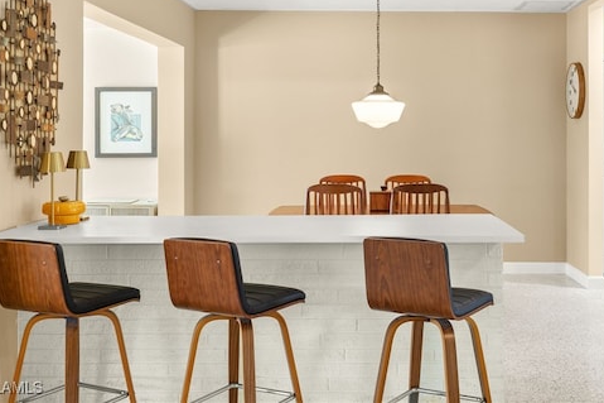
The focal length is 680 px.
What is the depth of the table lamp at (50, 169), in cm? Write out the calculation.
Edge pixels: (53, 150), (50, 230)
True span ≈ 37.9 cm
Apparent span = √((53 - 50)² + (230 - 150)²) = 80 px
Distance = focal length · true span / apparent span = 680 · 37.9 / 80 = 322.1 cm
